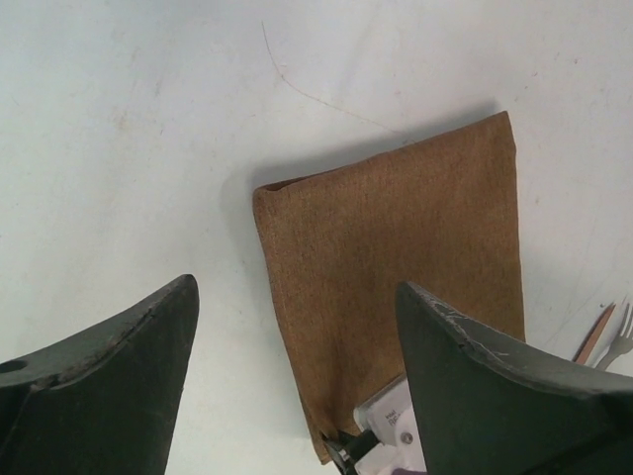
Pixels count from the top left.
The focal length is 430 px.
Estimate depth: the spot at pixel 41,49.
~0.215m
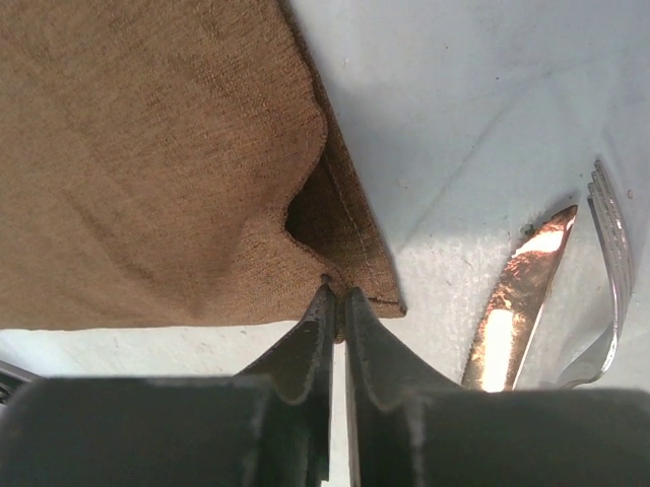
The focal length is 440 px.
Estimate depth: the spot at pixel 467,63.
~0.108m
